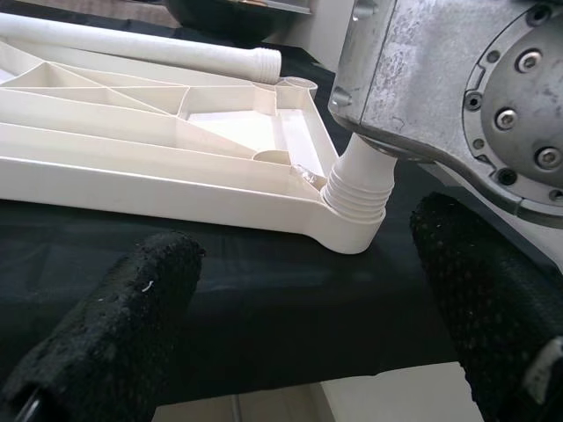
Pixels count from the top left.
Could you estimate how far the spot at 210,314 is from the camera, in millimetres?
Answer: About 215 millimetres
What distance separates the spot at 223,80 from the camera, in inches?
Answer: About 18.1 inches
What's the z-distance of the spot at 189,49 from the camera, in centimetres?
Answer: About 45.2 centimetres
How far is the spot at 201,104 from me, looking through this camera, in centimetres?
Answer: About 42.4 centimetres
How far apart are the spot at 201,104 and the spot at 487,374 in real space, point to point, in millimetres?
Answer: About 415 millimetres
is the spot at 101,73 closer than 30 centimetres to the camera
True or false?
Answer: False
